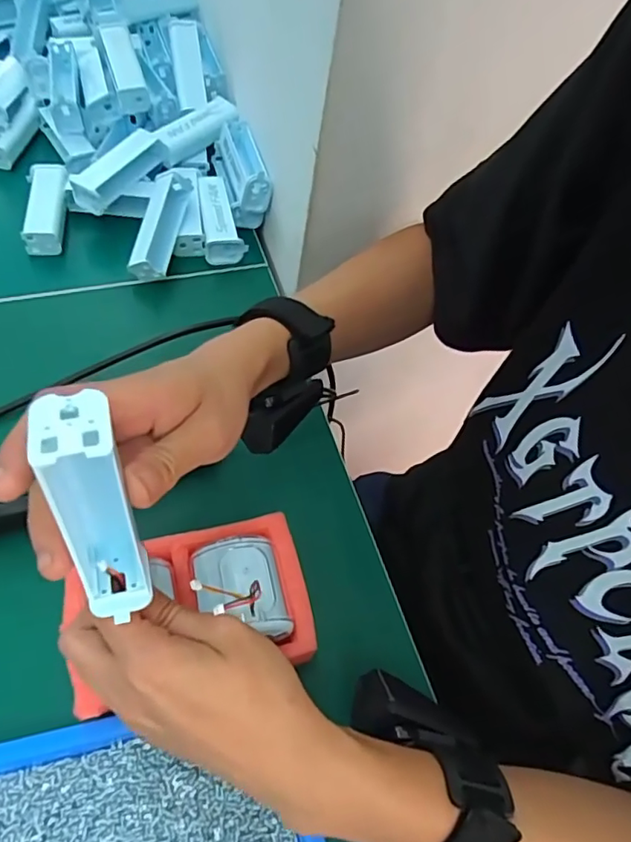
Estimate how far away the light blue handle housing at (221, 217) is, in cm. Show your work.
Opposite edges: (218, 175), (227, 265)
Real size: about 9.0 cm
Size in pixels = sqrt((227 - 218)^2 + (265 - 175)^2) = 90 px
Focal length: about 540 px
Depth = focal length * real size / size in pixels = 540 * 9.0 / 90 = 54.0 cm
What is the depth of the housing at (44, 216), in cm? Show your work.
Opposite edges: (51, 164), (39, 256)
Real size: about 9.1 cm
Size in pixels = sqrt((51 - 39)^2 + (256 - 164)^2) = 93 px
Depth = focal length * real size / size in pixels = 540 * 9.1 / 93 = 52.8 cm
